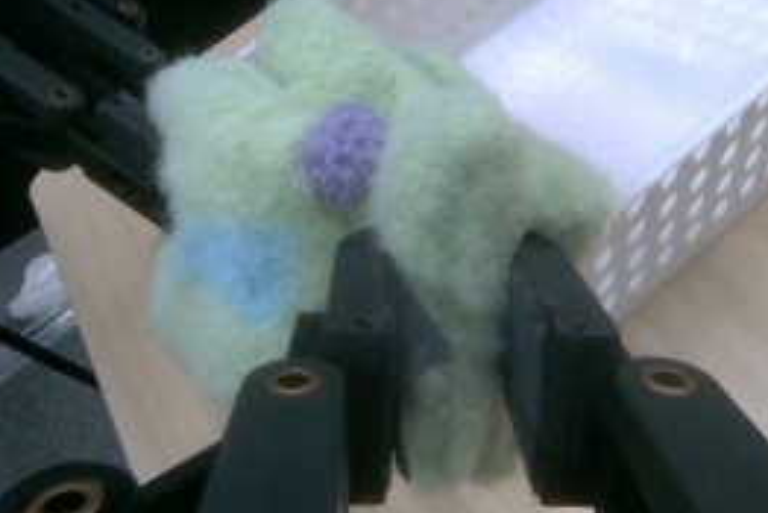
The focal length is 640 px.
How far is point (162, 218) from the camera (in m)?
0.164
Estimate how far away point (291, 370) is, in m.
0.069
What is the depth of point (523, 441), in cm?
7.9
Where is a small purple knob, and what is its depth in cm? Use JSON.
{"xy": [341, 153], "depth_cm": 9.8}
